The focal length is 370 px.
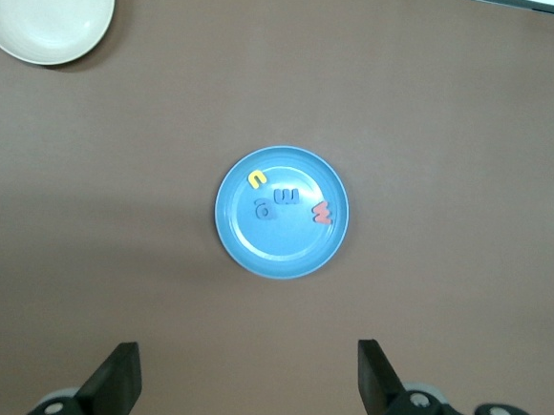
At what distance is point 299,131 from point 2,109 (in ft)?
1.47

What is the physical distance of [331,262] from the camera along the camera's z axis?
57.7 cm

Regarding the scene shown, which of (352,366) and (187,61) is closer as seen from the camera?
(187,61)

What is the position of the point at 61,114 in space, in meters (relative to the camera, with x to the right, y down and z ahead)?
(-0.324, -0.139, 0.550)

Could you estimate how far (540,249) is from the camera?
586 millimetres

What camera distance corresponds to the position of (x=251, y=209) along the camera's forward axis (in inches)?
22.08

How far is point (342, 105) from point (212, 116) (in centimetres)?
19.8

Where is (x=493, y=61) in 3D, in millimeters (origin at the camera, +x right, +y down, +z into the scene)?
(332, -224, 566)

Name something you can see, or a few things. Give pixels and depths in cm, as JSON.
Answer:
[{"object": "cream-beige plate", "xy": [42, 14], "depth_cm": 53.7}, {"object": "blue plate", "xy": [274, 251], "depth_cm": 56.5}]

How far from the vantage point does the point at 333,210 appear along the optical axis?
0.56 m

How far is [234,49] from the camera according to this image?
55.3 centimetres

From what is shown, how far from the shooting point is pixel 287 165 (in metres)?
0.56

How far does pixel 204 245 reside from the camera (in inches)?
22.41

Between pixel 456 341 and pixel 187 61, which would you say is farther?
pixel 456 341

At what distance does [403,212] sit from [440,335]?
209 mm

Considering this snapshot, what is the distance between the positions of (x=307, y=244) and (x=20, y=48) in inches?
19.98

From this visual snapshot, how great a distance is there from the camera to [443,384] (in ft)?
1.95
